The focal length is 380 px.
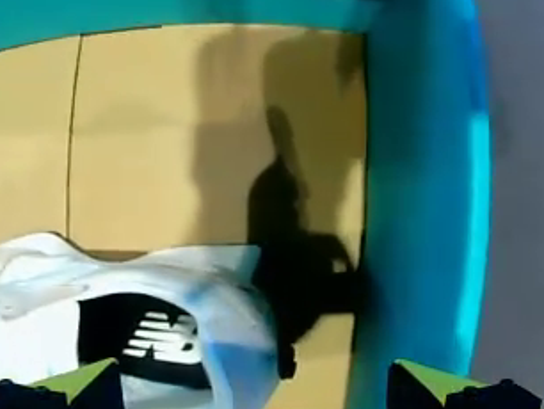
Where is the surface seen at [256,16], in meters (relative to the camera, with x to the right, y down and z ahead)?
(-0.009, -0.129, 0.236)

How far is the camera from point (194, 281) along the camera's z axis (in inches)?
6.50

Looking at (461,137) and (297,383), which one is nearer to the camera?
(461,137)

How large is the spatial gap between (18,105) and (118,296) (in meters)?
0.18

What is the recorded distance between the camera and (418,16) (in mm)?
146

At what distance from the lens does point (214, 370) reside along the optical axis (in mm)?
131

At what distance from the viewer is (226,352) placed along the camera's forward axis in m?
0.14

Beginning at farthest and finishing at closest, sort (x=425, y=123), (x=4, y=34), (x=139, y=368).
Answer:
(x=4, y=34) > (x=139, y=368) > (x=425, y=123)

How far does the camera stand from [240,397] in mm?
131

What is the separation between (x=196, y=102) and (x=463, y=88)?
0.590ft

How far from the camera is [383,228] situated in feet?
0.69

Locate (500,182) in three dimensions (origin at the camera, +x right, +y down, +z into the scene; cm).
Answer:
(17.6, -1.9, 25.1)

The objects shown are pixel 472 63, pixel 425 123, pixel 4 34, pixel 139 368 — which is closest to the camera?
pixel 472 63

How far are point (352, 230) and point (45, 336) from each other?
0.639 feet

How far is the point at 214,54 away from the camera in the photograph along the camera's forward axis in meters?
0.25

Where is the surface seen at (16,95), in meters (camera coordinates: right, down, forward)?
(-0.207, -0.093, 0.247)

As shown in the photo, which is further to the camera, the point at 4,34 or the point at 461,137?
the point at 4,34

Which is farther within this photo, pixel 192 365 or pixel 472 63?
pixel 192 365

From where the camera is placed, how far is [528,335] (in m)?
0.25

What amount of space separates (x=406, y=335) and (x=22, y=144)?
11.61 inches

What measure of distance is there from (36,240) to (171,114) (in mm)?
135

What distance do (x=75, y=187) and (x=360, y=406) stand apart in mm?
251

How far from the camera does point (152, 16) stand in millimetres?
232
